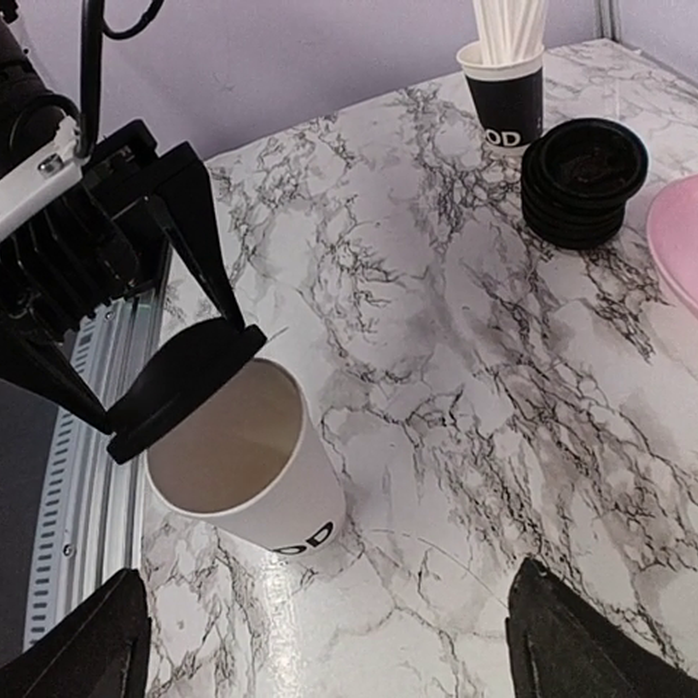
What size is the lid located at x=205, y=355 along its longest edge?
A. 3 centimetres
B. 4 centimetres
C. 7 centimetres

C

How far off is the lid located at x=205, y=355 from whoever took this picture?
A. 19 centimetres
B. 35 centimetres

A

